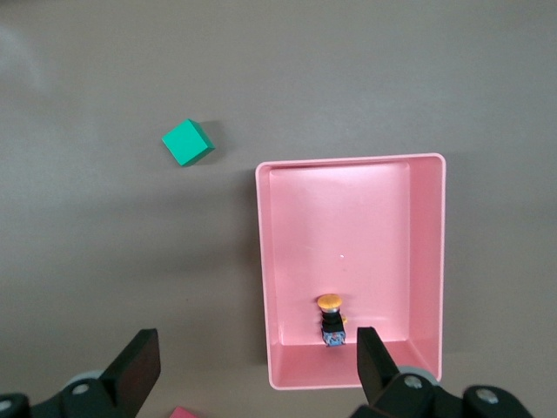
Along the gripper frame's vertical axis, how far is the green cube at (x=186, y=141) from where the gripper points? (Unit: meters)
up: 0.120 meters

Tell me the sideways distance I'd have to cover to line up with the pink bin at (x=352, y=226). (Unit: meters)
right: 0.130 meters

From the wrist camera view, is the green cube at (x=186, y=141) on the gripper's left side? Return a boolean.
true

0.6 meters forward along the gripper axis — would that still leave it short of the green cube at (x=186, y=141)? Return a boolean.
false

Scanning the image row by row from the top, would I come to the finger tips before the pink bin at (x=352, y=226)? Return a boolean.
false

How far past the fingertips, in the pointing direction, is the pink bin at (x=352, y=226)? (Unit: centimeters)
37.4 centimeters

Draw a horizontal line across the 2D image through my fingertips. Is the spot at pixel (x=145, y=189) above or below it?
above

